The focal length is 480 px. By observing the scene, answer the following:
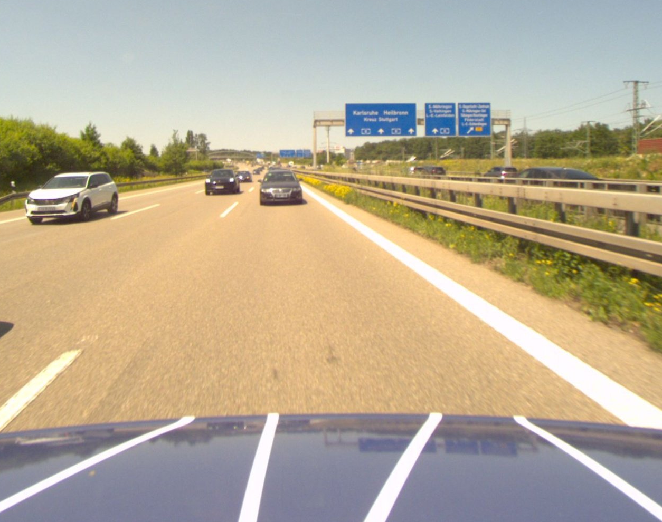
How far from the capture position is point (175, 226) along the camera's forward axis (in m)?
13.8

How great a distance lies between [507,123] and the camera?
61553 millimetres

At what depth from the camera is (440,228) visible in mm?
10296

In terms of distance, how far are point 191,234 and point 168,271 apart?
449 cm

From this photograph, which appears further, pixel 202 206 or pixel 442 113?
pixel 442 113

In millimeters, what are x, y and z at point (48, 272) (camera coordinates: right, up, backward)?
(-4925, -226, -8004)

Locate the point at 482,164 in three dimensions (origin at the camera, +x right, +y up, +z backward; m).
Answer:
(23.61, 15.49, -77.59)

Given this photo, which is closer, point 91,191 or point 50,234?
point 50,234

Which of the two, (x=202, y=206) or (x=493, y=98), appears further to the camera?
(x=493, y=98)

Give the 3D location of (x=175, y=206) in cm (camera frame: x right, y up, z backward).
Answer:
(-724, 249, -2149)

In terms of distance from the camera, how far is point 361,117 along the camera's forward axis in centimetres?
5858

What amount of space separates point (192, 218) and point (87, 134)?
4982cm

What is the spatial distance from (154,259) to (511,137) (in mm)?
60796

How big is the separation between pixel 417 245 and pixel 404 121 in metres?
52.6

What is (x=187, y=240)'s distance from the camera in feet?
37.0

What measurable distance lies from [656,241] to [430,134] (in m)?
56.2

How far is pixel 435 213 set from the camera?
1081cm

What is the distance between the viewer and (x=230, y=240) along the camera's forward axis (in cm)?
1108

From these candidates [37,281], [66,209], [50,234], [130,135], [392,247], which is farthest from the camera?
[130,135]

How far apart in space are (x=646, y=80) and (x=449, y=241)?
7224 cm

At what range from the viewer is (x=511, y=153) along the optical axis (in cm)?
6194

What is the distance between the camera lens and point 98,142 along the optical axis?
56.3 meters

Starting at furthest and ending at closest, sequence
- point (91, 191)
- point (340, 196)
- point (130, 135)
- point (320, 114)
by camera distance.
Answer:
point (130, 135), point (320, 114), point (340, 196), point (91, 191)
